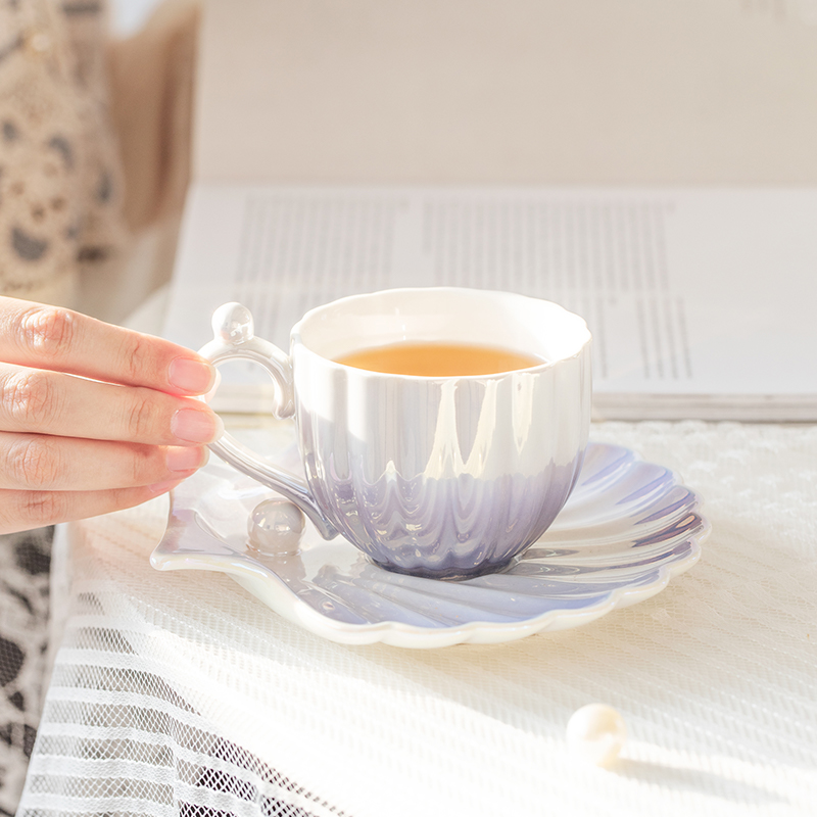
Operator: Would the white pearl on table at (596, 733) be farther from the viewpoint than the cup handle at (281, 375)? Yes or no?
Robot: no
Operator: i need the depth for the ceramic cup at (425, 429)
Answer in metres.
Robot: 0.357 metres
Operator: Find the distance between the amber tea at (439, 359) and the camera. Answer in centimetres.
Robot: 41.3 centimetres
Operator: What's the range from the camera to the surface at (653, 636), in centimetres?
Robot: 36.3 centimetres
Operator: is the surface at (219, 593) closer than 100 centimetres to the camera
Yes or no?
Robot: yes
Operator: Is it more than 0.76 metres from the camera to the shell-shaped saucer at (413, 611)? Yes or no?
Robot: no
